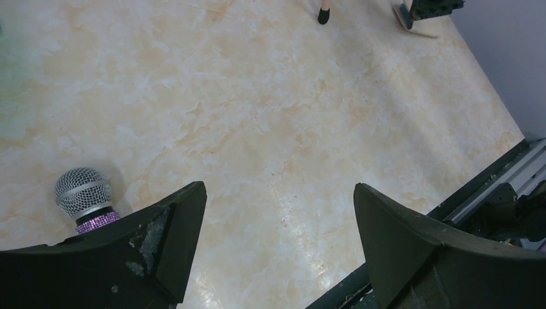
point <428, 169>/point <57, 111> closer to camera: Point <57, 111>
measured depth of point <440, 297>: 3 inches
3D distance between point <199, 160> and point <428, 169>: 16 inches
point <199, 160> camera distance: 15 inches
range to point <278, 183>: 16 inches
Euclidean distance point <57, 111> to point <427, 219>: 16 inches
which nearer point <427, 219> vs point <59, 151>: Point <427, 219>
